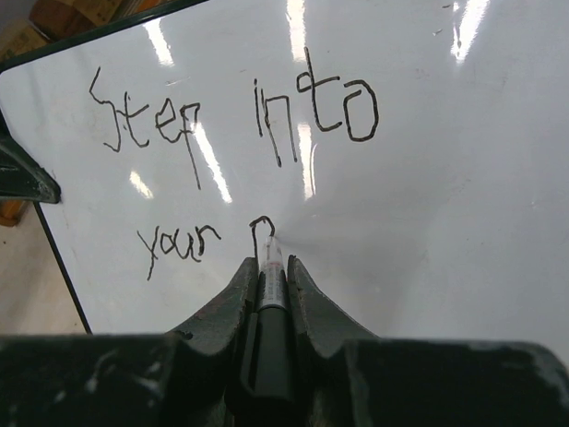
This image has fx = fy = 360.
Give me the depth of the point at (295, 360). Answer: 7.9 centimeters
Determine the distance from the point at (295, 360) to the point at (467, 30). Answer: 16.0 centimeters
Of the point at (467, 30) and the point at (288, 183), which lies nearer to the camera? Answer: the point at (467, 30)
Compute the depth difference, the point at (378, 285) minus the point at (486, 245). Answer: 2.9 centimeters
What is the Euclidean distance between the point at (486, 245) and the point at (288, 183)? Answer: 11.2 centimeters
Tell me how far into the scene the point at (61, 43) sits, measured from the camera. Answer: 23.2 centimeters
